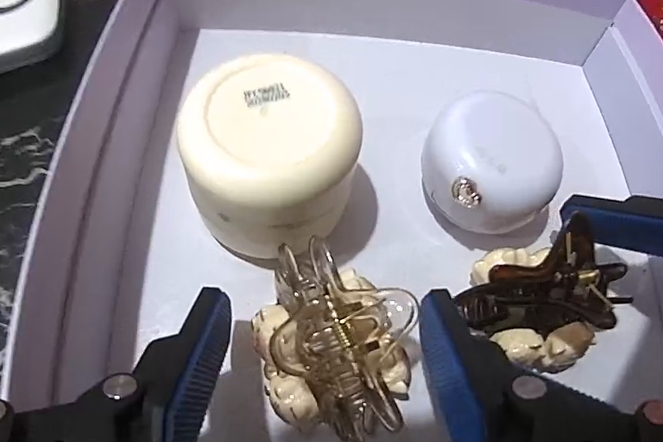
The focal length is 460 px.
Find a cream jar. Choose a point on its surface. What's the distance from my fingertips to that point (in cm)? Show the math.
Where the fingertips would meet: pixel (325, 295), depth ≈ 13.1 cm
Cream jar: pixel (267, 132), depth ≈ 12.0 cm
Forward = object depth - fingertip depth = 12.0 - 13.1 = -1.1 cm
Right of the fingertips ≈ -1.5 cm
Down from the fingertips ≈ -4.6 cm
Total distance = √(forward² + right² + down²) = √((-1.1)² + (-1.5)² + (-4.6)²) = 5.0 cm
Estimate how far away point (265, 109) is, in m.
0.124
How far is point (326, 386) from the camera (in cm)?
11.0
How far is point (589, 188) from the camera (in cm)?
18.1
